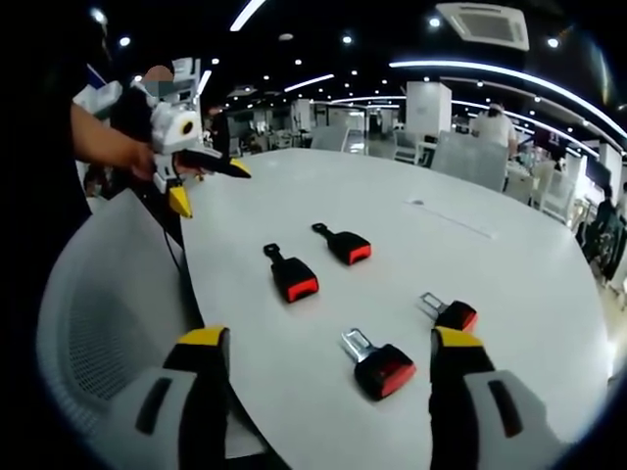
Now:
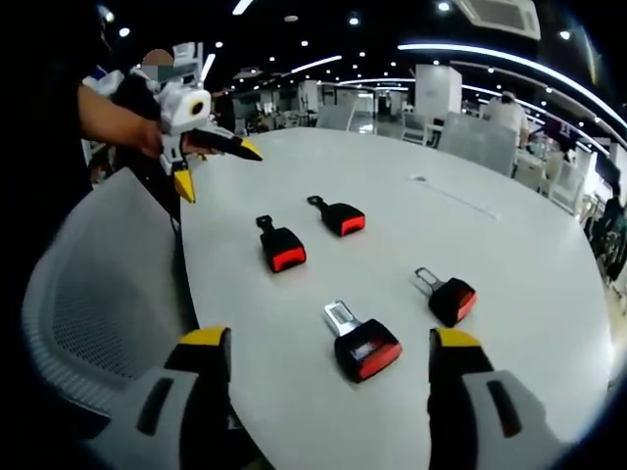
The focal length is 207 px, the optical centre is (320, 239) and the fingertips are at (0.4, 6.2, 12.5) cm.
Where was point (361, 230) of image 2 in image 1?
[368, 258]
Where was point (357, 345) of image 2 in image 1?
[375, 368]
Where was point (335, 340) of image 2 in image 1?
[355, 365]
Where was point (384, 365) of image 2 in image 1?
[401, 384]
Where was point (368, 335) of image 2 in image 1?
[385, 358]
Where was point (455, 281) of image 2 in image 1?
[457, 303]
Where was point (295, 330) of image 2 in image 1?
[315, 357]
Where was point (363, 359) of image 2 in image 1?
[382, 380]
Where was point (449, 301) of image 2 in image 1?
[453, 322]
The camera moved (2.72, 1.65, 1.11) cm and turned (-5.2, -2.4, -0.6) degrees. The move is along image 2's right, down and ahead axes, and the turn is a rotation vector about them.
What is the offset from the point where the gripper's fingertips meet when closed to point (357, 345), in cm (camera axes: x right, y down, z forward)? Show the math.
In image 1: (375, 368)
Lens distortion: too large to triangulate
Depth by eye ≈ 16.1 cm
Right of the camera ≈ 3.2 cm
Down from the camera ≈ 9.2 cm
From the fingertips = (right, down, depth) - fingertips = (3.2, 9.2, 16.1) - (0.4, 6.2, 12.5) = (2.8, 3.0, 3.6) cm
Between the fingers? no
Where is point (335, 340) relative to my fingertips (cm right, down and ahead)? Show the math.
In image 1: (355, 365)
Lens distortion: too large to triangulate
Depth by eye ≈ 17.3 cm
Right of the camera ≈ 1.4 cm
Down from the camera ≈ 9.2 cm
From the fingertips = (right, down, depth) - fingertips = (1.4, 9.2, 17.3) - (0.4, 6.2, 12.5) = (1.0, 3.0, 4.8) cm
Between the fingers? no
